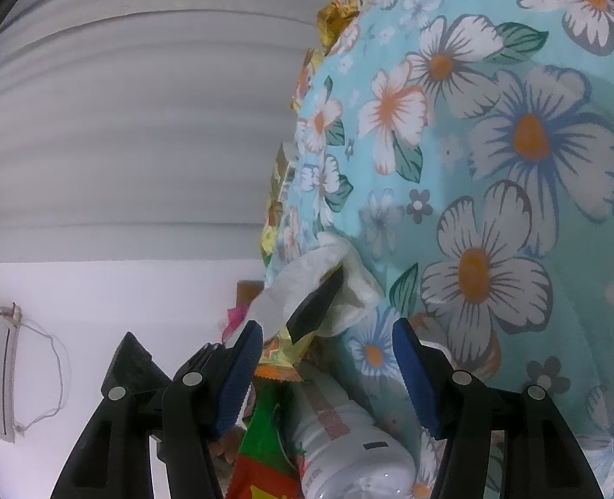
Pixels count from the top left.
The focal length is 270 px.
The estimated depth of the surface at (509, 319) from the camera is 6.8 cm.
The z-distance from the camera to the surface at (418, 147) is 11.3 cm.
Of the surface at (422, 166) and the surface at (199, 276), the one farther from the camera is the surface at (199, 276).
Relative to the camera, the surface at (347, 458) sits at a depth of 9.4 cm.
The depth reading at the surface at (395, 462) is 9.4 cm.
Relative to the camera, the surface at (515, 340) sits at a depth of 6.4 cm.
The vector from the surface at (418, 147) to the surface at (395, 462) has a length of 15.5 cm.
